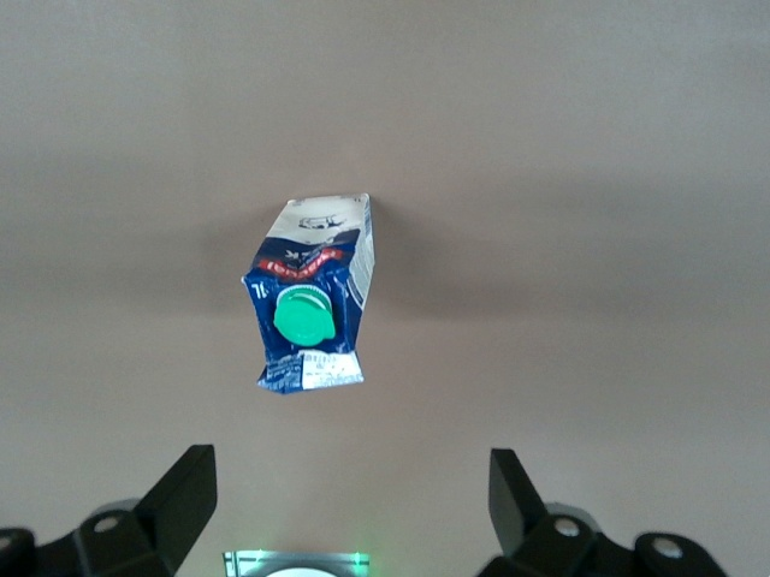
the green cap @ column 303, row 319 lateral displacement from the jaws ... 34 mm left.
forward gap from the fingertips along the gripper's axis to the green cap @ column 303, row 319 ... 95 mm.
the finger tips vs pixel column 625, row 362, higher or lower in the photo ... Lower.
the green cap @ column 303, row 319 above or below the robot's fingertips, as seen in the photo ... Above.
